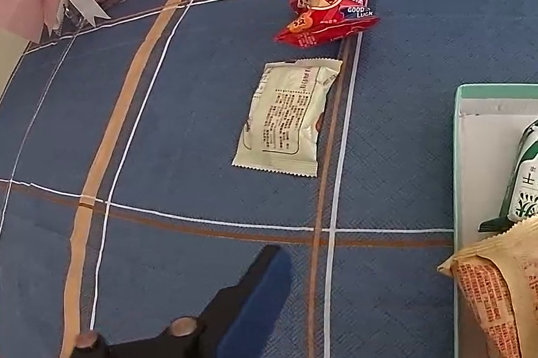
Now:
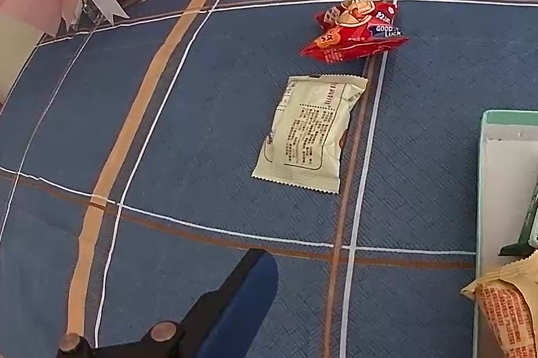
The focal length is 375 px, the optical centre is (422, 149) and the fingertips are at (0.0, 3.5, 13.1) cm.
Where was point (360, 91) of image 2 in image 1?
[334, 73]
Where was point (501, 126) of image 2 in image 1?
[477, 100]
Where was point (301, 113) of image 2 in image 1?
[277, 99]
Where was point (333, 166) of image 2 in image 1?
[311, 149]
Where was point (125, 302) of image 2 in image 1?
[118, 299]
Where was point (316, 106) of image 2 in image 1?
[292, 91]
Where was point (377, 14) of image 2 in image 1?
out of view
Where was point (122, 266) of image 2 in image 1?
[113, 264]
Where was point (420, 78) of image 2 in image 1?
[395, 57]
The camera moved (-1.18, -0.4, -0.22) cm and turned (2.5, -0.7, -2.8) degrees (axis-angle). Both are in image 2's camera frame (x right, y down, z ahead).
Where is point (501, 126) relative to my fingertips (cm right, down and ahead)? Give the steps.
Match in image 1: (477, 100)
Lens distortion: small
Corrected for the turn = (477, 100) rotated by (-2.5, 0.7, 2.8) degrees = (483, 119)
Shift in x = 483 − 501 = -18 px
Pixels from centre = 483 − 422 = 61 px
Depth = (focal length × move right − pixels from centre × move ahead) / shift = (375 × (-1.18) − 61 × (-0.22)) / (-18) = (-442.5 − (-13.42)) / (-18) = -429.08 / (-18) = 23.8 cm
Right of the camera = (x − centre x) × depth / focal length = (501 − 422) × 23.8 / 375 = 5.0 cm
Down from the camera = (y − centre y) × depth / focal length = (126 − 149) × 23.8 / 375 = -1.5 cm
Offset = (right, down, depth) − fingertips = (5.0, -1.5, 23.8) − (0.0, 3.5, 13.1) = (5.0, -5.0, 10.7) cm
Would the fingertips close on that exact spot? no
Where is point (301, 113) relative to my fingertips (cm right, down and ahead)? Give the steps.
Match in image 1: (277, 99)
Lens distortion: too large to triangulate
Depth ≈ 24.6 cm
Right of the camera ≈ -8.3 cm
Down from the camera ≈ -2.4 cm
Offset = (right, down, depth) − fingertips = (-8.3, -2.4, 24.6) − (0.0, 3.5, 13.1) = (-8.3, -5.9, 11.5) cm
Would the fingertips close on that exact spot? no
